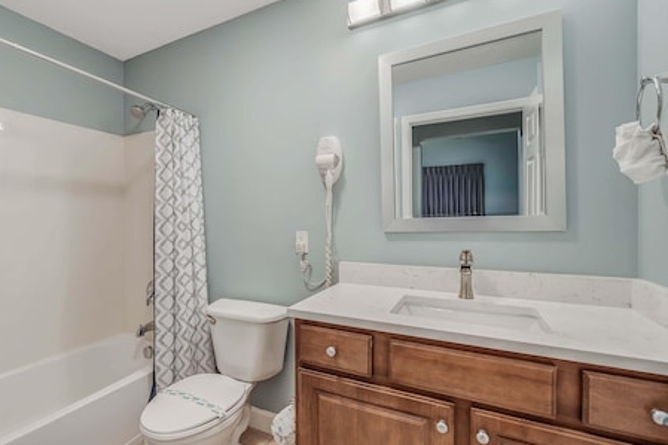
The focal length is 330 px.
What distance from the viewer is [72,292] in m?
1.91

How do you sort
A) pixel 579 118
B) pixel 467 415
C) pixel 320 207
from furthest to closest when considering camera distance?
pixel 320 207 > pixel 579 118 > pixel 467 415

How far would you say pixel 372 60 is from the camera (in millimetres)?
1637

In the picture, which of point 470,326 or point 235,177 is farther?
point 235,177

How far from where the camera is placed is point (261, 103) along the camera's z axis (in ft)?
6.05

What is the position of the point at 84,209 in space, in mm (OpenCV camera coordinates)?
(-1701, -90, 1995)

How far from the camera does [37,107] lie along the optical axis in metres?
1.75

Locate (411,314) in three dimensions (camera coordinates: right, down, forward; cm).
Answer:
(30, 38, 141)

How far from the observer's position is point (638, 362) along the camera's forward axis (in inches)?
34.0

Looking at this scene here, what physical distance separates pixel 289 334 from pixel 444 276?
885 millimetres

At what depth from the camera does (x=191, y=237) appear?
187 centimetres

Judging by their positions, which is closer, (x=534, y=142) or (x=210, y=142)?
(x=534, y=142)

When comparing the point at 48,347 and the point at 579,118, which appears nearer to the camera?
the point at 579,118

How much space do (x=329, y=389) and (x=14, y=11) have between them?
101 inches

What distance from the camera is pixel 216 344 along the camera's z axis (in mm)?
1690

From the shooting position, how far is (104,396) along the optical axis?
1.49 meters

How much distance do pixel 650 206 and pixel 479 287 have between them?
1.92 feet

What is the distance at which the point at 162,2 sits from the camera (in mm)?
1698

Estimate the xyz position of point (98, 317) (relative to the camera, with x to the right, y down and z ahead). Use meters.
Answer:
(-1.64, 0.66, 2.06)

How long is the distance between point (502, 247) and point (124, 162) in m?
2.45

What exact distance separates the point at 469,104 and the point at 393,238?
657 mm

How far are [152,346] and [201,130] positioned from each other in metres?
1.39

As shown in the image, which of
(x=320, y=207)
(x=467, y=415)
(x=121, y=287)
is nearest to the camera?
(x=467, y=415)
